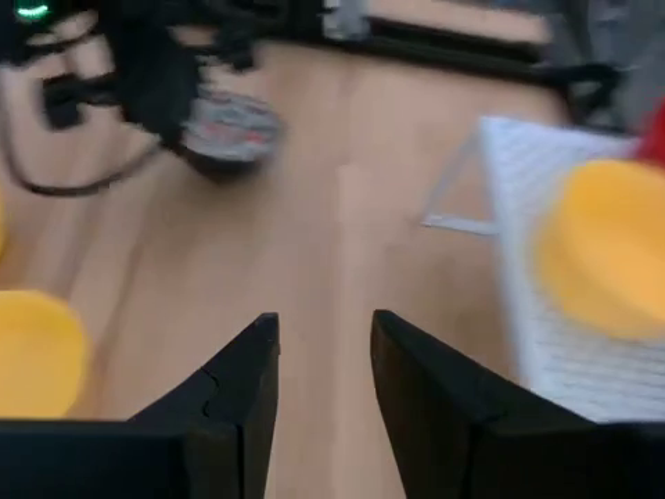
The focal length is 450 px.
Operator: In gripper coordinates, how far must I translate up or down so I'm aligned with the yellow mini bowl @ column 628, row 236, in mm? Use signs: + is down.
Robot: 41
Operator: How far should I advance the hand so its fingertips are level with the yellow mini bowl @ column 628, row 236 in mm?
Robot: 195
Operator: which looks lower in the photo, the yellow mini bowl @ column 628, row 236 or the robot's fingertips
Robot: the robot's fingertips
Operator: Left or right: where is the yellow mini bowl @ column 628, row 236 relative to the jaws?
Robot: right
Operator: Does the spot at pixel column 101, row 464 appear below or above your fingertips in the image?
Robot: below
